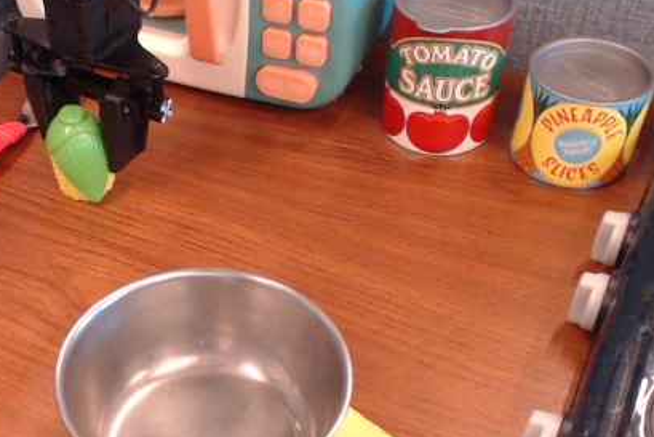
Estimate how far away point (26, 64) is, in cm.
51.8
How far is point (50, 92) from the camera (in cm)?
52.8
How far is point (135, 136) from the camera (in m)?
0.534
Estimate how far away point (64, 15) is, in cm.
48.1
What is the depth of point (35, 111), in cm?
53.6
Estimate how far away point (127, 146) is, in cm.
51.8
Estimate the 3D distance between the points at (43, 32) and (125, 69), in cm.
5.8
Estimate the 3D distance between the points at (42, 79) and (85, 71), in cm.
2.3
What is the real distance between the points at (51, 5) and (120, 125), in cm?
6.7
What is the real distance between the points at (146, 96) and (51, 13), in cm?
6.2
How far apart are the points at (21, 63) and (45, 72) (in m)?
0.014
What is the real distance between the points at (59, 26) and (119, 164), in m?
0.079
